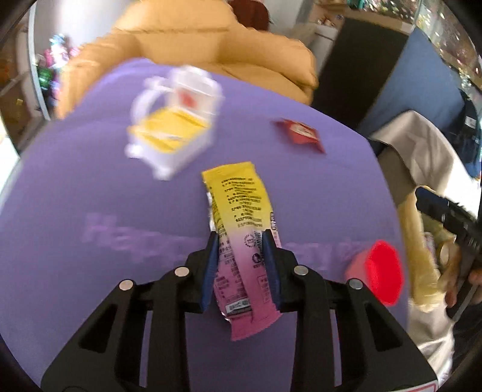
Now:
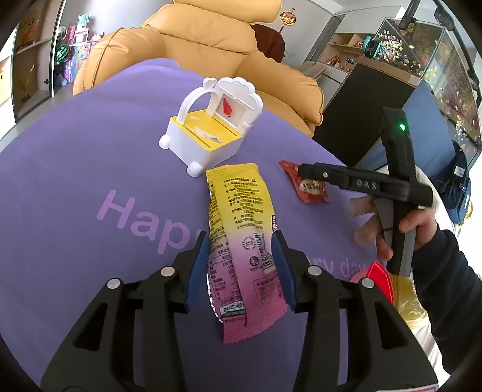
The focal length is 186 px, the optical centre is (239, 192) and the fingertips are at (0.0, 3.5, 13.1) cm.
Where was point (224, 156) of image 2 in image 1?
[194, 152]
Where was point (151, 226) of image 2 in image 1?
[132, 239]
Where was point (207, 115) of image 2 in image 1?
[169, 113]
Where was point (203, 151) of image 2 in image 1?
[166, 154]
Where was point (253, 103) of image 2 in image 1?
[209, 90]
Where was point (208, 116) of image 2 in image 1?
[171, 114]
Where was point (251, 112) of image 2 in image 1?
[211, 99]
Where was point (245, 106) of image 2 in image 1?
[203, 94]
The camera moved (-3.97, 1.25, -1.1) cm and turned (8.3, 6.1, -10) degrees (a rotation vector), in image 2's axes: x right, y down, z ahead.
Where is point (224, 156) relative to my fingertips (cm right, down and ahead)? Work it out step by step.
In image 1: (194, 152)
Lens distortion: small
Corrected for the turn = (194, 152) rotated by (-8.3, -6.1, 10) degrees = (179, 170)
Parallax in x = 179 - 224 = -45 px
Pixels from centre = 179 - 239 = -60 px
Depth = (focal length * move right - pixels from centre * move ahead) / parallax = (186 * (-3.97) - (-60) * (-1.1)) / (-45) = (-738.42 - 66) / (-45) = -804.42 / (-45) = 17.9 cm
Right of the camera = (x - centre x) * depth / focal length = (224 - 239) * 17.9 / 186 = -1.4 cm
Down from the camera = (y - centre y) * depth / focal length = (156 - 192) * 17.9 / 186 = -3.5 cm
From the fingertips = (right, down, depth) - fingertips = (-1.4, -3.5, 17.9) - (0.0, 3.5, 13.1) = (-1.4, -7.0, 4.8) cm
If I closed now, would that point be between the fingertips? no
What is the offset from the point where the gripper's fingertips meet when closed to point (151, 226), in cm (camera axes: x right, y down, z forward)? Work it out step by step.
In image 1: (132, 239)
Lens distortion: too large to triangulate
Depth: about 11.5 cm
Right of the camera: about -6.0 cm
Down from the camera: about 2.3 cm
From the fingertips = (right, down, depth) - fingertips = (-6.0, 2.3, 11.5) - (0.0, 3.5, 13.1) = (-6.0, -1.2, -1.6) cm
If I closed now, would that point be between the fingertips? no
